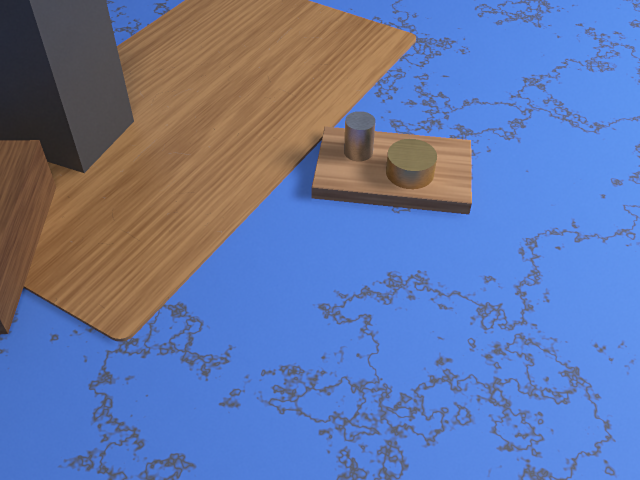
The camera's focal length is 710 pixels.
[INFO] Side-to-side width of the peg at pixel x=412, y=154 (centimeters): 3.3
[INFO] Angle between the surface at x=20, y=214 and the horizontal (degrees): 90
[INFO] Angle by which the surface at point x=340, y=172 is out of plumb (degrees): 90
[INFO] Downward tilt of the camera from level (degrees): 47
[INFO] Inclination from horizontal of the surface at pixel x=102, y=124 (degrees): 90
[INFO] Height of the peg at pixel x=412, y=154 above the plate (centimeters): 1.6
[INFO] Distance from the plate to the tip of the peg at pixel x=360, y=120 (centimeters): 2.7
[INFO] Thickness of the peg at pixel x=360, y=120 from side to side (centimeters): 2.0
